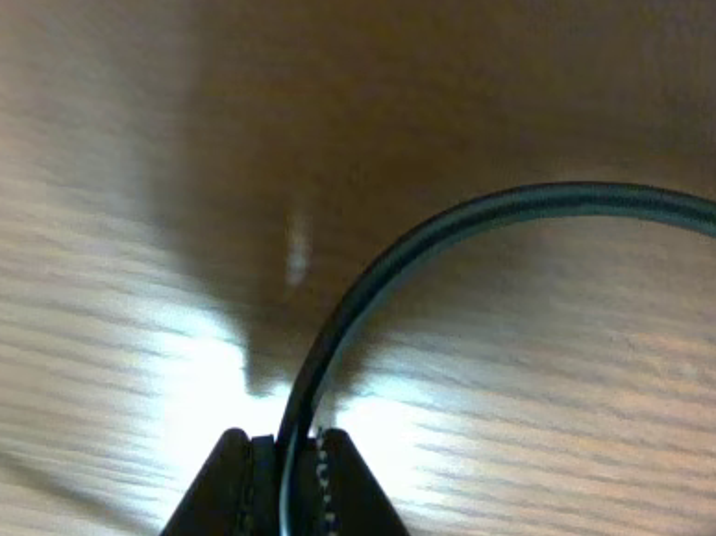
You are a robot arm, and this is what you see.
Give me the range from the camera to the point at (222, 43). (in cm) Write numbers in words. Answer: eight centimetres
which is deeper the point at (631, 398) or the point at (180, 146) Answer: the point at (631, 398)
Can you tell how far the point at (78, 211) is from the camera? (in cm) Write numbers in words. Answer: nine centimetres
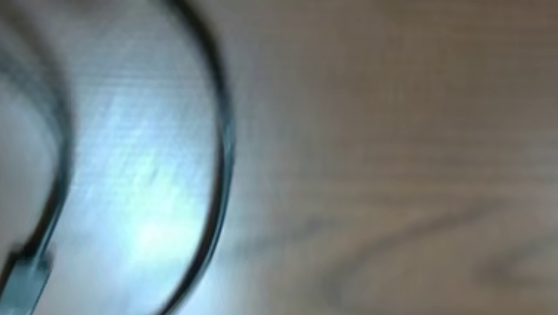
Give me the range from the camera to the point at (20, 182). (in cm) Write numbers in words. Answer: seventeen centimetres
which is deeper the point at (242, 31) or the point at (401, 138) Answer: the point at (401, 138)
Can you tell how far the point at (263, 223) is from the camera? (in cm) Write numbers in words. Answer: twenty centimetres
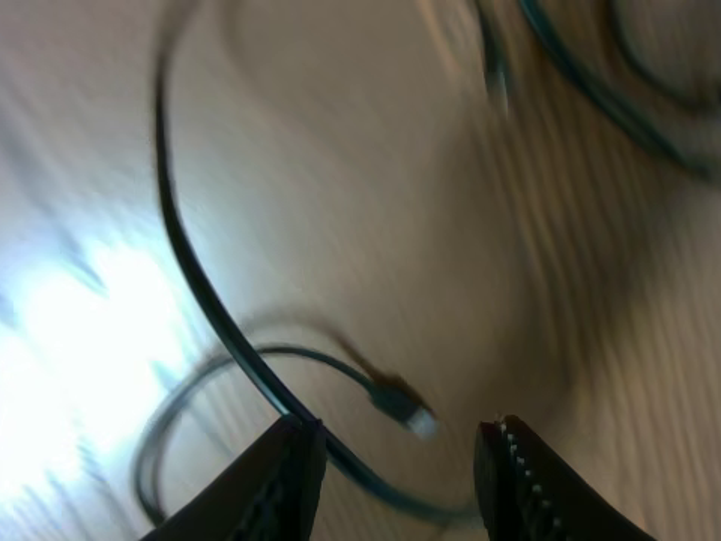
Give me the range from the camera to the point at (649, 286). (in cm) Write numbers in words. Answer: twenty-seven centimetres
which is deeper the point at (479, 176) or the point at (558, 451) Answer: the point at (558, 451)
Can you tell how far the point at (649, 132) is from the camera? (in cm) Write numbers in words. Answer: twenty-five centimetres
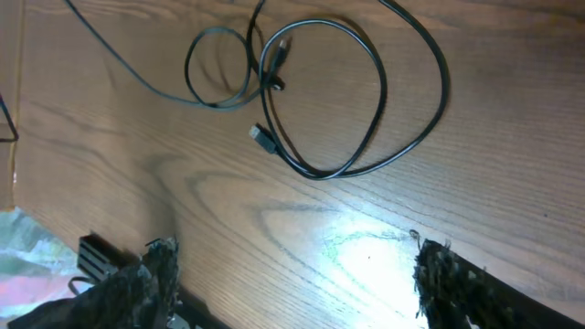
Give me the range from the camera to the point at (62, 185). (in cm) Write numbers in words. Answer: fifty-nine centimetres
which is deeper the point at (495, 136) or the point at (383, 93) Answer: the point at (383, 93)
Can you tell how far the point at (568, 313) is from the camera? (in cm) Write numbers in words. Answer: twenty-two centimetres
